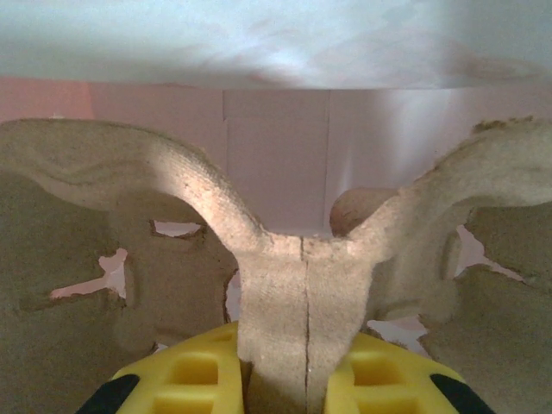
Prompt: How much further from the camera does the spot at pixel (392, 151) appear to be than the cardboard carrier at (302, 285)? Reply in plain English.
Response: by 151 mm

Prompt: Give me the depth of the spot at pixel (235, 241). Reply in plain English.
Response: About 62 mm.

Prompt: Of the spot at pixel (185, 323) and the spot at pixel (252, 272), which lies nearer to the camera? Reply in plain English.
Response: The spot at pixel (252, 272), I think.

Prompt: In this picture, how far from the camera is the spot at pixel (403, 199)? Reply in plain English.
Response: The spot at pixel (403, 199) sits about 61 mm away.

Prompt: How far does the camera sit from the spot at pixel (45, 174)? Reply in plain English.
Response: Depth: 70 mm.

